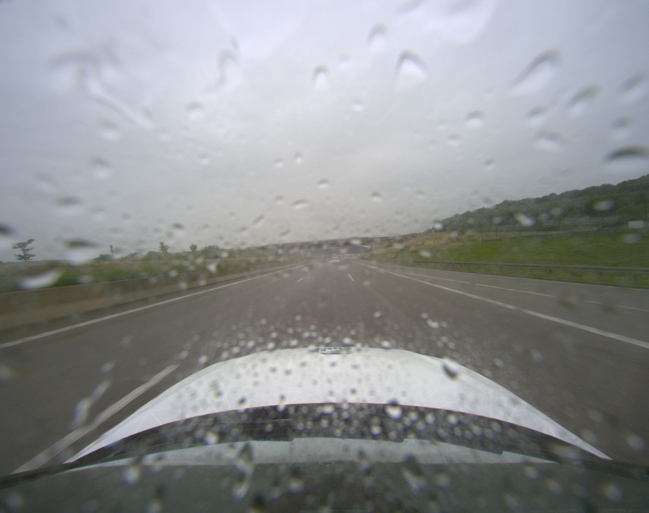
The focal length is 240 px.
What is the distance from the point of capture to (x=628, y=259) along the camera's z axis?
47.3ft

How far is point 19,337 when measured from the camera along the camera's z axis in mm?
4866

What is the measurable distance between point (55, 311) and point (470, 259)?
31.9 m

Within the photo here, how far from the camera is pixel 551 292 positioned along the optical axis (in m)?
9.39

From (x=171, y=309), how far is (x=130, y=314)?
980mm

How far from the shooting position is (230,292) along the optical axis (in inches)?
423

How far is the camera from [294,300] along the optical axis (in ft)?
27.2

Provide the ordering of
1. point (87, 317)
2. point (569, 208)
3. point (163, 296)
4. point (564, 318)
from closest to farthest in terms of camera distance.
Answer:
point (564, 318) < point (87, 317) < point (163, 296) < point (569, 208)

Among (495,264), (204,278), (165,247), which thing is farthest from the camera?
(165,247)

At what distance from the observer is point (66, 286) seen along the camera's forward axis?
6856 mm

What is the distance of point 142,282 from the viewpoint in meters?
9.22

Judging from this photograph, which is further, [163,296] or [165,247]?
[165,247]

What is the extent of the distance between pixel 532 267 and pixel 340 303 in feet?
55.0

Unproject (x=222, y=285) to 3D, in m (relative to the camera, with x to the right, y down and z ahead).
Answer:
(-5.83, 1.67, 13.32)

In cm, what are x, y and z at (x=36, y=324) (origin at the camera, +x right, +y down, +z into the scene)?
(-694, 162, 576)

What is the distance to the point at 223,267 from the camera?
1677cm

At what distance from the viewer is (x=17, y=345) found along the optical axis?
4393mm

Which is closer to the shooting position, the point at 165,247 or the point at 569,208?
the point at 569,208

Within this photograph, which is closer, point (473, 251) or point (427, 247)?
point (473, 251)

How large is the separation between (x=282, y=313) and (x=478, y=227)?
4887 cm

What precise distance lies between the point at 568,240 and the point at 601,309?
18363 mm

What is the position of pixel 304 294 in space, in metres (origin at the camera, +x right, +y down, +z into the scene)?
(-0.99, 1.58, 9.83)

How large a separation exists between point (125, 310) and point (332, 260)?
38904 mm
